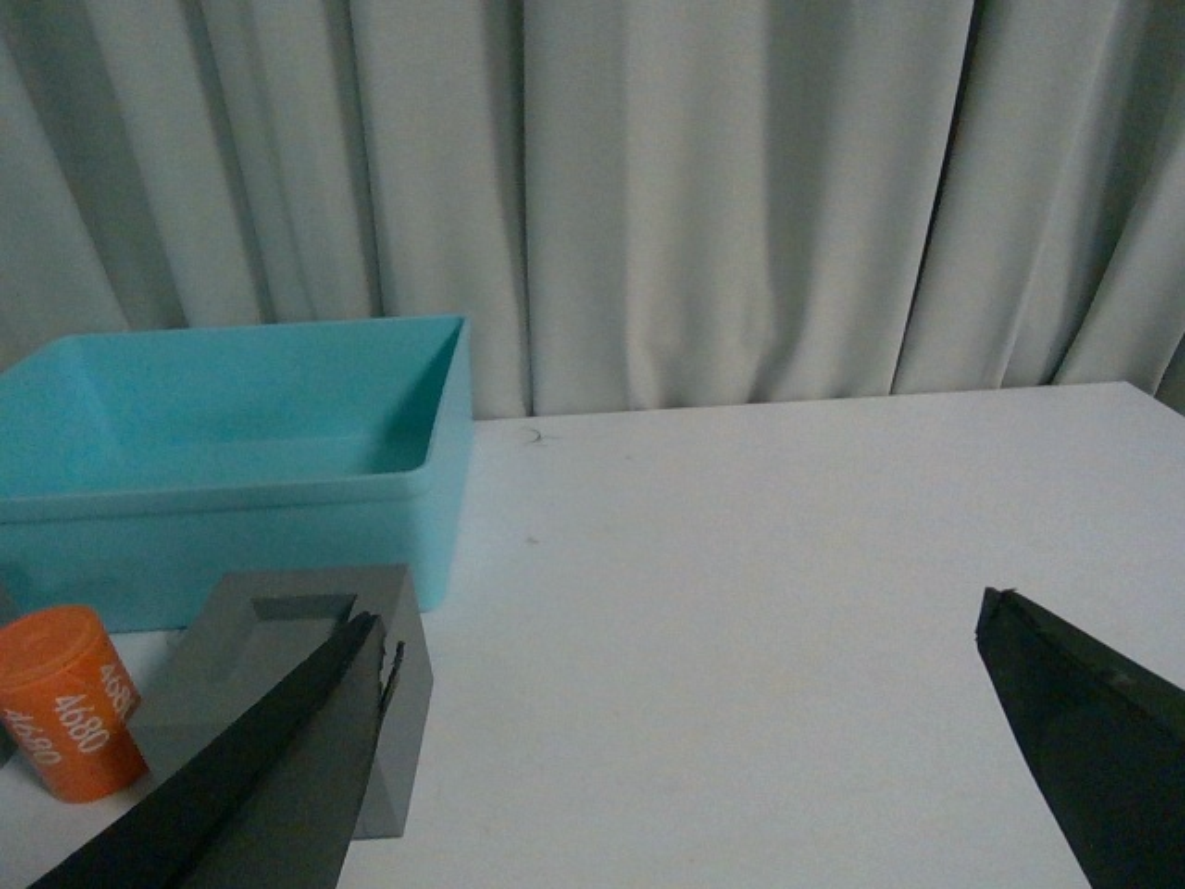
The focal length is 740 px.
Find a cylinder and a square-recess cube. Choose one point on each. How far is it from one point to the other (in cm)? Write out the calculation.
Cylinder: at (67, 701), depth ≈ 30.6 cm
Square-recess cube: at (228, 673), depth ≈ 30.3 cm
Gap in the image plane ≈ 7.1 cm
Depth gap = 30.6 − 30.3 = 0.3 cm
Total distance = √(gap in the image plane² + depth gap²) = √(7.1² + 0.3²) = 7.1 cm
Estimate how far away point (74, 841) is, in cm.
32.0
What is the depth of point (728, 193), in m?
0.56
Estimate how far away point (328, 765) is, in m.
0.08
